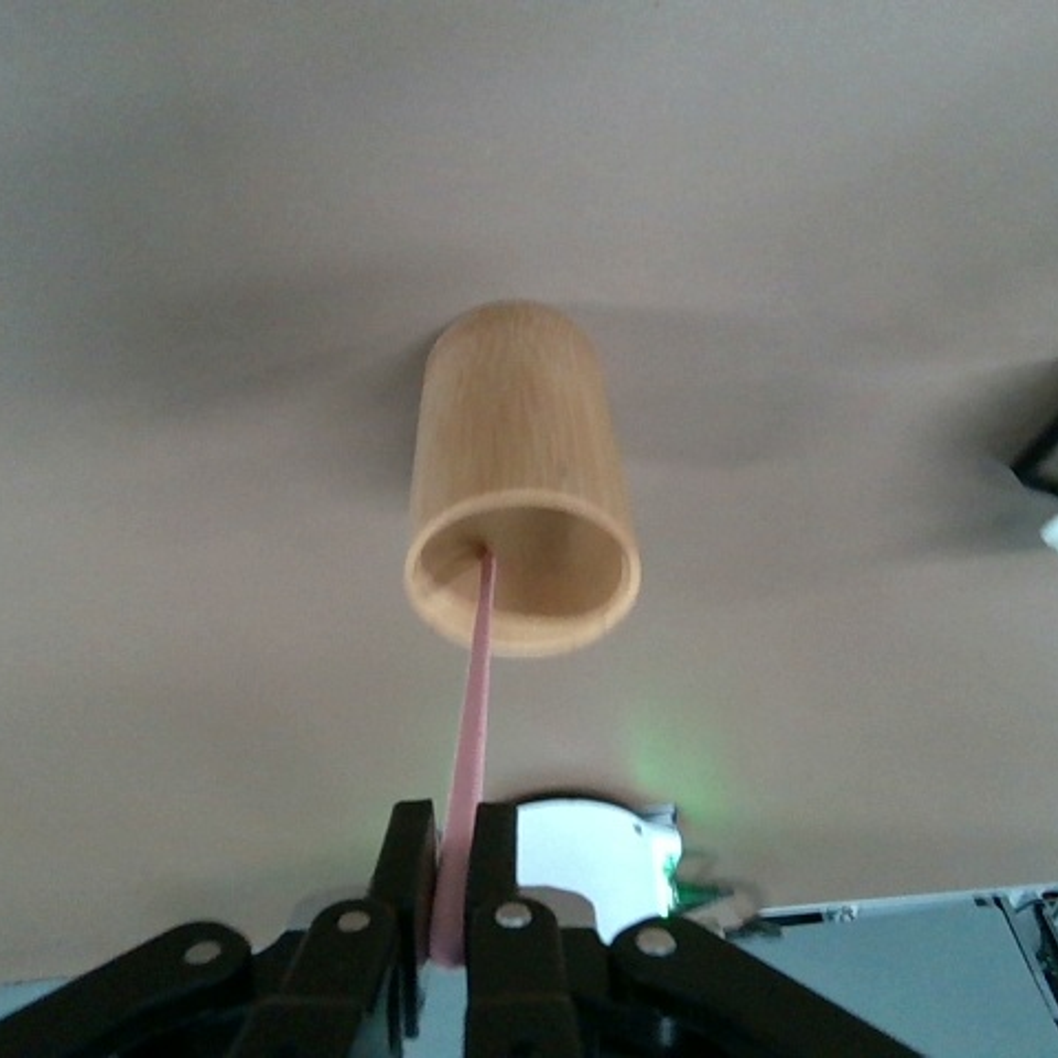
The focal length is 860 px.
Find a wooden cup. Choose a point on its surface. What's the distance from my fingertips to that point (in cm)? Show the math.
Where the fingertips would meet: pixel (456, 843), depth: about 16.4 cm
Wooden cup: pixel (519, 479), depth: about 28.2 cm
Ahead = object depth - fingertip depth = 28.2 - 16.4 = 11.8 cm
Right of the fingertips: about 1.3 cm
Down from the fingertips: about -7.7 cm
Distance = sqrt(ahead^2 + right^2 + down^2) = sqrt(11.8^2 + 1.3^2 + (-7.7)^2) = 14.1 cm
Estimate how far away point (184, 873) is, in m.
0.715
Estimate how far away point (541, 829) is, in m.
0.611
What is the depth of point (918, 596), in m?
0.503
